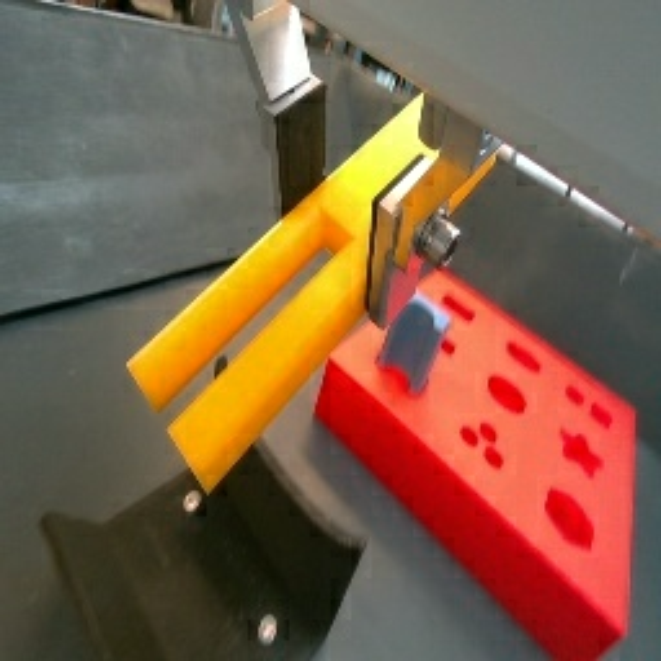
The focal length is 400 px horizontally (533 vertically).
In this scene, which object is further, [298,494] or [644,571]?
[644,571]

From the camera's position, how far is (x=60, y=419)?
10.99 inches

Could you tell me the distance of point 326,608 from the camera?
222mm

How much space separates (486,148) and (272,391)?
0.074 metres

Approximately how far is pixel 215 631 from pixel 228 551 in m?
0.036

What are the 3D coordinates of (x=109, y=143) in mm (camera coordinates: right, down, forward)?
(-205, -135, 384)

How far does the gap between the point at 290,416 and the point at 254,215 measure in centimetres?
22.3

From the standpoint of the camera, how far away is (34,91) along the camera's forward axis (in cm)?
34.8

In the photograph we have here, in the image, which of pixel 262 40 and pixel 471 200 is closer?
pixel 262 40

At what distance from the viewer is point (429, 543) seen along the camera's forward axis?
0.981ft

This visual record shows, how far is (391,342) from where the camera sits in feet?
1.063

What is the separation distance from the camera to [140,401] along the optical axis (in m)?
0.307

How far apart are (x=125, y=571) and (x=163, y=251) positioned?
9.76 inches

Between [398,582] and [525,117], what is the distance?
262mm

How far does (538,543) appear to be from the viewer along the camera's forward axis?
259 millimetres

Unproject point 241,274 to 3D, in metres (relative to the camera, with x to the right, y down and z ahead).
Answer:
(-0.026, -0.014, 0.131)

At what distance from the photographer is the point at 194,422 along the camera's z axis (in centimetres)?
10.9

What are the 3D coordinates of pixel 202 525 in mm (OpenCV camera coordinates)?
(-75, 92, 251)

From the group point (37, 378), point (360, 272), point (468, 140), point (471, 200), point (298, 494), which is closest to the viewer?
point (468, 140)

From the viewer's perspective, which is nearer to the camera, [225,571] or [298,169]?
[298,169]

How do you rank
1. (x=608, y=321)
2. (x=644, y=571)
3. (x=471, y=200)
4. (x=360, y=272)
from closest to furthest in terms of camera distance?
(x=360, y=272), (x=644, y=571), (x=608, y=321), (x=471, y=200)

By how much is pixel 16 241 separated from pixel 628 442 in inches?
21.51

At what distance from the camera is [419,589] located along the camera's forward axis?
273 mm
